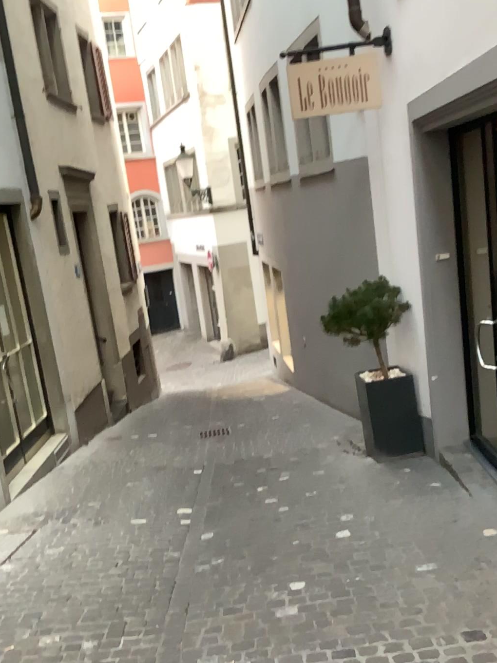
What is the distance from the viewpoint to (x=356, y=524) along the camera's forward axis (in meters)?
4.80

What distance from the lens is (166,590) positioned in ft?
13.6

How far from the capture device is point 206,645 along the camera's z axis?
339cm

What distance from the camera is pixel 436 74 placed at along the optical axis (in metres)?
4.67

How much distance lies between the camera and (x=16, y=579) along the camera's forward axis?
15.0 feet
